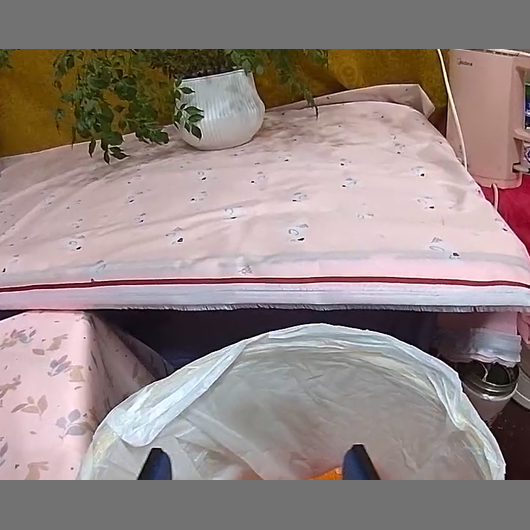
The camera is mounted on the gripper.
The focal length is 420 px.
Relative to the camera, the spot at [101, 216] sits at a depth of 20.7 inches.
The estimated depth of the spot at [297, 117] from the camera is 33.7 inches.
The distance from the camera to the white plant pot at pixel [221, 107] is 26.2 inches.
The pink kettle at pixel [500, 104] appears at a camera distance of 22.3 inches.
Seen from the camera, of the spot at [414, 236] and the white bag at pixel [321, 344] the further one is the spot at [414, 236].
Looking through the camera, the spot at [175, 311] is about 16.5 inches away.
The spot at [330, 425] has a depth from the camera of 12.3 inches.
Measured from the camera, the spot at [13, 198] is 28.7 inches away.
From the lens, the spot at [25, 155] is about 43.9 inches away.
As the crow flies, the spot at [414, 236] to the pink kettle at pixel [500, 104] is 15.6 inches.
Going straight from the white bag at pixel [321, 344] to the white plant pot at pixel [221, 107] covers 20.2 inches.
